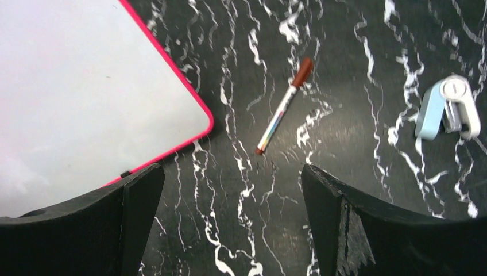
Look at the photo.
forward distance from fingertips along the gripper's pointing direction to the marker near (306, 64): 20 centimetres.
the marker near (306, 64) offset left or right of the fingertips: Right by 9 centimetres.
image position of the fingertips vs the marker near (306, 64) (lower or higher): Lower.
